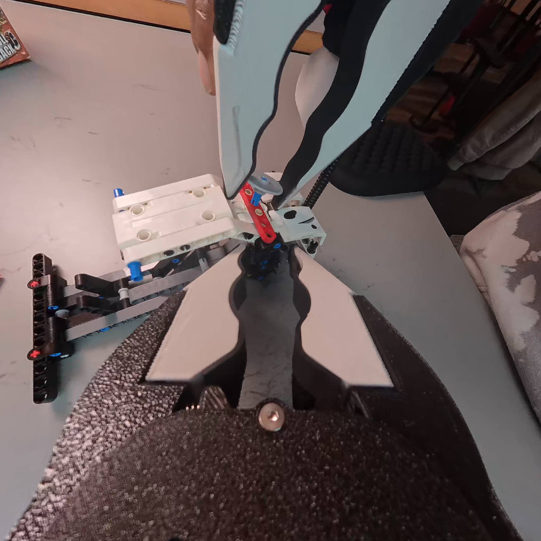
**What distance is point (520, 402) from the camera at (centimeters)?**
18.5 centimeters

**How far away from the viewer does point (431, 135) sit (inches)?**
72.1 inches

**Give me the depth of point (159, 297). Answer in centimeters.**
15.2 centimeters

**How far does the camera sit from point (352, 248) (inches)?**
9.2 inches

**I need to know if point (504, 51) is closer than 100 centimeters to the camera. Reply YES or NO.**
NO

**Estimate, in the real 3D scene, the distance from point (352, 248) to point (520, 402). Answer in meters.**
0.183 meters

